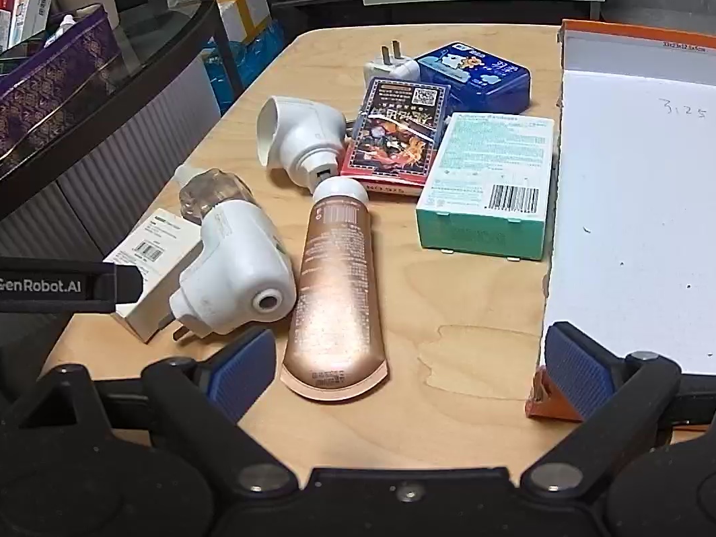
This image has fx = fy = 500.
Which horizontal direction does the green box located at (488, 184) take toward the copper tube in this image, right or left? left
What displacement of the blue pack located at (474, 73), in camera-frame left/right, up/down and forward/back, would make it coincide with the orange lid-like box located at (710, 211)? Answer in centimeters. right 14.0, then down 10.6, then back 9.7
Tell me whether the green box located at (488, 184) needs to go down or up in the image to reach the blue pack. up
